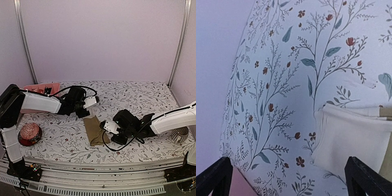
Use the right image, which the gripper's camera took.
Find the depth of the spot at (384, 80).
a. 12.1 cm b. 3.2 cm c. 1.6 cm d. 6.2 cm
a
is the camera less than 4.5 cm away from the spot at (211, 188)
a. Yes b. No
b
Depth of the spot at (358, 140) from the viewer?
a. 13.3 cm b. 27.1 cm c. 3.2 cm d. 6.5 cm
a
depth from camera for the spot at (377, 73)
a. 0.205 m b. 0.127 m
b
